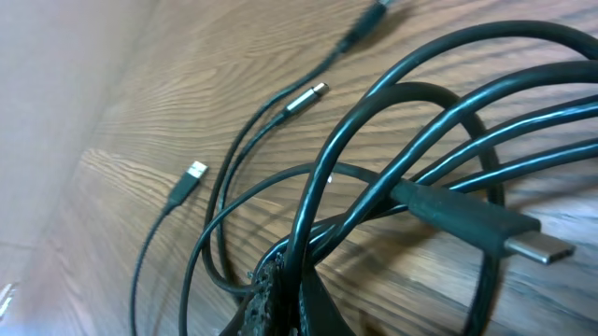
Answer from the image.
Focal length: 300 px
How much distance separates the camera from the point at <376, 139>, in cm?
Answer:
The camera is 15.4 centimeters from the point at <376, 139>.
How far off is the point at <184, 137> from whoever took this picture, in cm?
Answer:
Its depth is about 31.4 centimeters.
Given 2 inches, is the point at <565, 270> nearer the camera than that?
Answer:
No.
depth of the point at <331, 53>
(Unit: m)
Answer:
0.201 meters.
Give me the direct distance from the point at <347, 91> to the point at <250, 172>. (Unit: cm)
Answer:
I get 8.6 centimeters.
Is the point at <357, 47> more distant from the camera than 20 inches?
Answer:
No.
